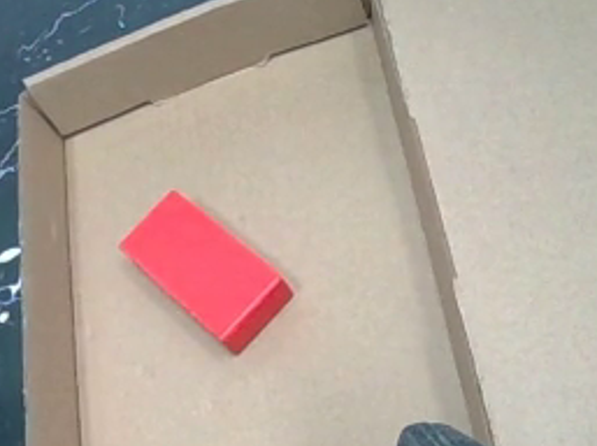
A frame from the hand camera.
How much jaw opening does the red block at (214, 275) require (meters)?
0.029 m
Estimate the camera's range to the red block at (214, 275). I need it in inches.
11.8 in
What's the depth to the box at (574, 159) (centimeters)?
25.4 cm
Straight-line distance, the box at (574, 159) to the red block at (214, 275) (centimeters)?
11.4 cm
